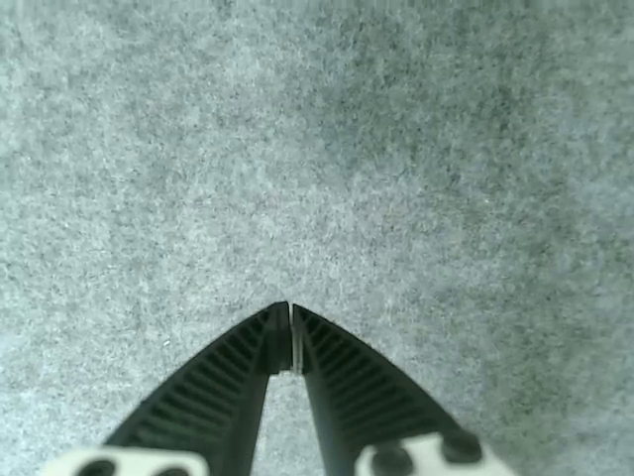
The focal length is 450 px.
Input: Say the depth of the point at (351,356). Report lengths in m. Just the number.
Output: 0.103
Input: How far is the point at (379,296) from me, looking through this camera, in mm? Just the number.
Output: 194
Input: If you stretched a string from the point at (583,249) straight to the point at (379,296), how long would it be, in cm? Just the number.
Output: 8.7
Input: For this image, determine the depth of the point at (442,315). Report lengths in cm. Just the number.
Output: 19.8
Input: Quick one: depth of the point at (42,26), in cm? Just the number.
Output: 15.3
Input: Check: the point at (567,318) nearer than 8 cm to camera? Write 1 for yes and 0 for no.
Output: 0
